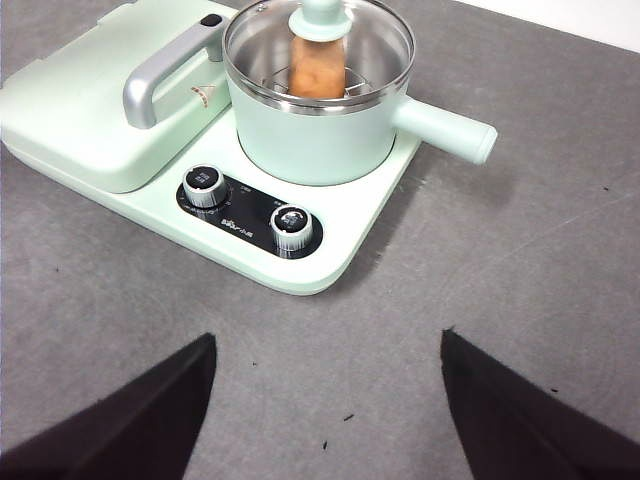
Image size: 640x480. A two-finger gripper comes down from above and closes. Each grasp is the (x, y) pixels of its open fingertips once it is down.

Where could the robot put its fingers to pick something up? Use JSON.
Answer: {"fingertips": [[257, 231], [326, 230]]}

